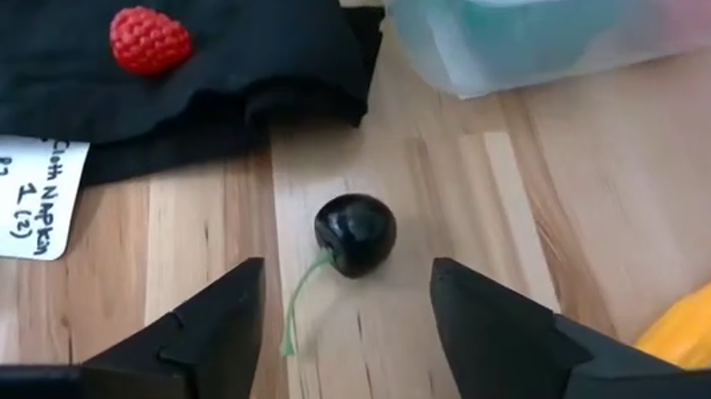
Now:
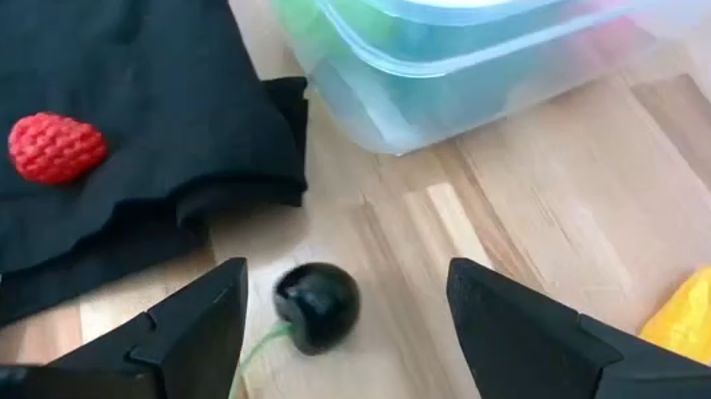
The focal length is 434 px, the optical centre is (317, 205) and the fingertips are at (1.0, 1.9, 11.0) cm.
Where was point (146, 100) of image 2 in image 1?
[232, 6]
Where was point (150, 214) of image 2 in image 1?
[220, 109]
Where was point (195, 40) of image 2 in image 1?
out of view
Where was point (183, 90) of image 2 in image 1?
[267, 0]
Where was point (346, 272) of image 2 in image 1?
[386, 206]
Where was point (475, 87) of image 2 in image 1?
[551, 32]
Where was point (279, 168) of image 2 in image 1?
[343, 83]
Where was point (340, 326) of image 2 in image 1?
[377, 252]
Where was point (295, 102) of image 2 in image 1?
[370, 30]
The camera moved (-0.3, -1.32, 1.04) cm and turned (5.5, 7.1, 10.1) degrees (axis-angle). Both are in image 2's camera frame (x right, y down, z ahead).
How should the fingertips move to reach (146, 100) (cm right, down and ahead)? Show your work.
Same point in image 1: (232, 6)
Lens distortion: small
With the camera's turn undone = (232, 6) rotated by (-5.5, -7.1, -10.1) degrees = (149, 70)
Parallax in y = 70 - 100 = -30 px
Pixels from centre = 70 - 205 = -135 px
Depth = (focal length * move down - pixels from centre * move ahead) / parallax = (434 * (-1.32) - (-135) * 1.04) / (-30) = (-572.88 - (-140.4)) / (-30) = -432.48 / (-30) = 14.4 cm
Right of the camera = (x - centre x) * depth / focal length = (146 - 317) * 14.4 / 434 = -5.7 cm
Down from the camera = (y - centre y) * depth / focal length = (100 - 205) * 14.4 / 434 = -3.5 cm
From the fingertips = (right, down, depth) - fingertips = (-5.7, -3.5, 14.4) - (1.0, 1.9, 11.0) = (-6.7, -5.4, 3.4) cm
If I closed now, would that point be between the fingertips? no
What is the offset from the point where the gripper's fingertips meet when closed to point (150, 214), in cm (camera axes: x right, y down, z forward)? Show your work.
Same point in image 1: (220, 109)
Lens distortion: small
With the camera's turn undone = (220, 109) rotated by (-5.5, -7.1, -10.1) degrees = (151, 173)
Parallax in y = 173 - 214 = -41 px
Pixels from centre = 173 - 205 = -32 px
Depth = (focal length * move down - pixels from centre * move ahead) / parallax = (434 * (-1.32) - (-32) * 1.04) / (-41) = (-572.88 - (-33.28)) / (-41) = -539.6 / (-41) = 13.2 cm
Right of the camera = (x - centre x) * depth / focal length = (150 - 317) * 13.2 / 434 = -5.1 cm
Down from the camera = (y - centre y) * depth / focal length = (214 - 205) * 13.2 / 434 = 0.3 cm
From the fingertips = (right, down, depth) - fingertips = (-5.1, 0.3, 13.2) - (1.0, 1.9, 11.0) = (-6.1, -1.6, 2.2) cm
If I closed now, would that point be between the fingertips? no
